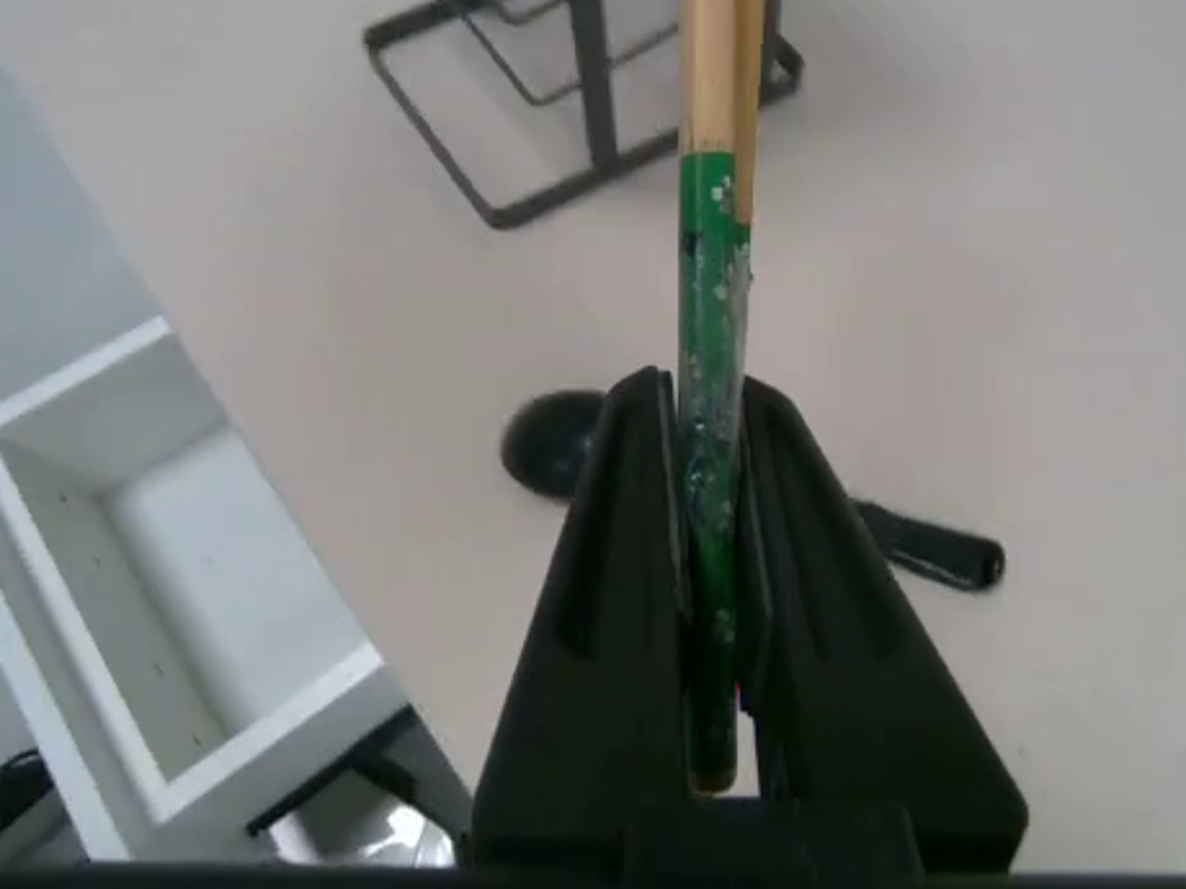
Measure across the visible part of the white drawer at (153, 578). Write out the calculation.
Physical size ≈ 34.4 cm
Edge pixels: (58, 373), (260, 810)
Apparent size = √((260 - 58)² + (810 - 373)²) = 481 px
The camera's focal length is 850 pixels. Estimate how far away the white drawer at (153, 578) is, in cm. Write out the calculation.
Depth = focal length · physical size / apparent size = 850 · 34.4 / 481 = 60.8 cm
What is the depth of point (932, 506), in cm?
33.0
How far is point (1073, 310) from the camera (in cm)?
38.6
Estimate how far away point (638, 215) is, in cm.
37.5
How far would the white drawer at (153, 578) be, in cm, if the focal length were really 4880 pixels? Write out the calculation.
Depth = focal length · physical size / apparent size = 4880 · 34.4 / 481 = 349.0 cm
